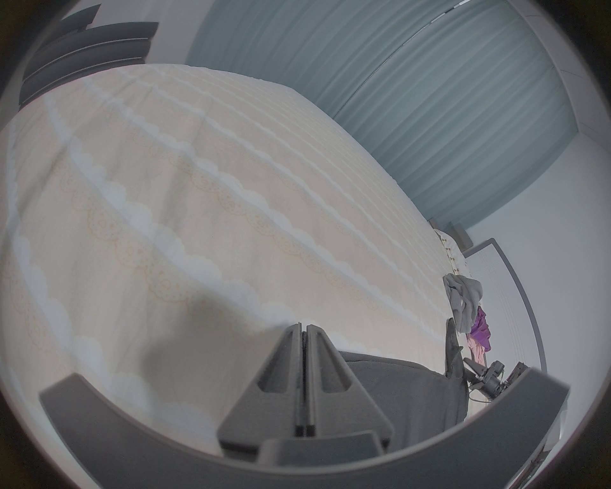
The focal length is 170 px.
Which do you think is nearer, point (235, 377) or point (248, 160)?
point (235, 377)

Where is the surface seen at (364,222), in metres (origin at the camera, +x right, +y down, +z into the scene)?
(0.100, -0.037, 0.264)

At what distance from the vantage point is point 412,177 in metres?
1.22

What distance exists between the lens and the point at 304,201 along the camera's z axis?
0.614 feet

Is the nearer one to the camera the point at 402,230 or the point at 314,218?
the point at 314,218

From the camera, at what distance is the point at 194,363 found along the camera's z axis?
2.48 inches

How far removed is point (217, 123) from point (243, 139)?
4.2 centimetres

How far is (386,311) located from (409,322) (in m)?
0.07

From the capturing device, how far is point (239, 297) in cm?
9.6

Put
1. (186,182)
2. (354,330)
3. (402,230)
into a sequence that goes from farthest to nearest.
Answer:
(402,230), (354,330), (186,182)

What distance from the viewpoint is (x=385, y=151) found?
115.4 centimetres

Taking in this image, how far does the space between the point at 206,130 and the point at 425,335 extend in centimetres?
43.1

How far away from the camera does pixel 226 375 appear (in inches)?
2.72

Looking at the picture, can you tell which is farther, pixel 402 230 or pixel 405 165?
pixel 405 165

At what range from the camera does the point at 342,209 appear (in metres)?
0.24

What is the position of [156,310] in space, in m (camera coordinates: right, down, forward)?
(-0.076, 0.034, 0.064)

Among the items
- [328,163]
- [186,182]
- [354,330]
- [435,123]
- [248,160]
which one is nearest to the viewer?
[186,182]

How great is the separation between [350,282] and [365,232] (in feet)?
0.35

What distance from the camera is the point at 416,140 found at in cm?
101.7

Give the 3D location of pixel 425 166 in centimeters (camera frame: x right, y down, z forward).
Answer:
(102.2, -65.9, 112.2)

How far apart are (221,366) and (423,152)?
162.6 centimetres

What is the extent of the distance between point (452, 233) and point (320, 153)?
1802 millimetres

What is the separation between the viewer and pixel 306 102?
0.70 meters
